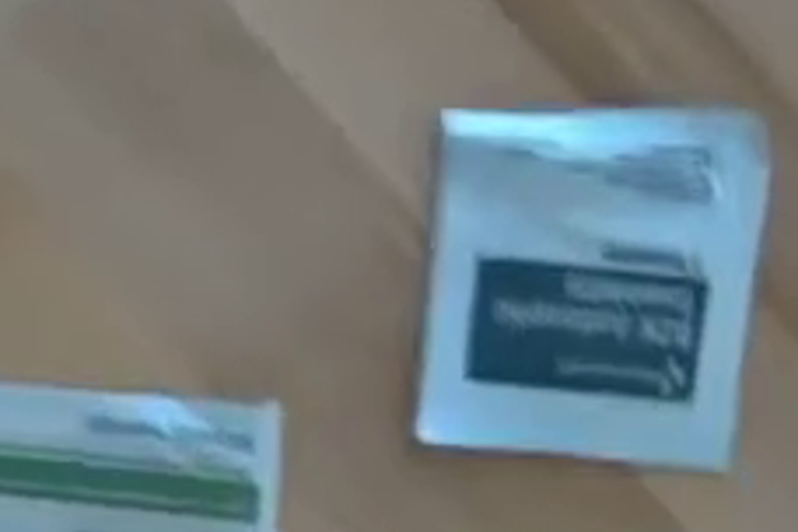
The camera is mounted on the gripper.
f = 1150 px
Scanning the photo from the right edge inward, does the white packet @ [596, 201] show up earlier than the green-striped packet @ [106, 488]?
A. no B. yes
B. yes
If this photo were flipped top to bottom, would the green-striped packet @ [106, 488] appear to the left or right of the white packet @ [596, 201]?
A. left B. right
A. left
